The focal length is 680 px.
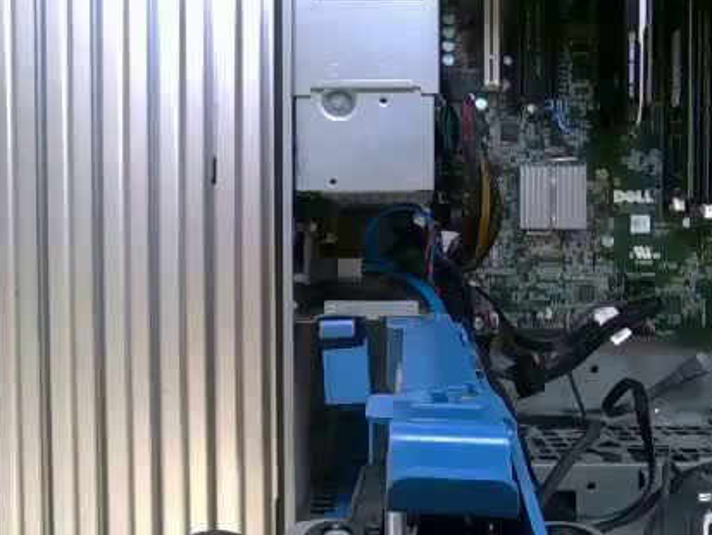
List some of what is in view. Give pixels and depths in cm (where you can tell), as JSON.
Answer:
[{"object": "blue caddy", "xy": [454, 499], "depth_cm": 10.3}, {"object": "thin blue cable", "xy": [405, 245]}]

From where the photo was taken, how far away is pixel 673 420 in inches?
17.94

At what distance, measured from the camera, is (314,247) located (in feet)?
1.12

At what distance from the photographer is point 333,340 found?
31.9 centimetres

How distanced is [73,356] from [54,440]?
6.2 centimetres

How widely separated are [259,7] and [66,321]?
260mm

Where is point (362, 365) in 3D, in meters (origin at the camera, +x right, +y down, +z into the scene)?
(0.003, 0.046, 0.320)

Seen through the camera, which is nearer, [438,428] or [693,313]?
[438,428]

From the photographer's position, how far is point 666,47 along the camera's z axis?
0.43 metres

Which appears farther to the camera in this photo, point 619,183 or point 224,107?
point 224,107

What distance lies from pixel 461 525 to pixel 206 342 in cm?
40.0

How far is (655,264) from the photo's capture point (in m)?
0.44

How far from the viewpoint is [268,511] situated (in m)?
0.49

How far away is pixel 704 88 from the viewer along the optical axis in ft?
1.41

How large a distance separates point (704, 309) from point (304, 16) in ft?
1.06

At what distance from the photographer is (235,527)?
1.602 ft

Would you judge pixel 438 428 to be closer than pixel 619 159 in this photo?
Yes

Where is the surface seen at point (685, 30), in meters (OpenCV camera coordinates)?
(0.206, -0.148, 0.419)
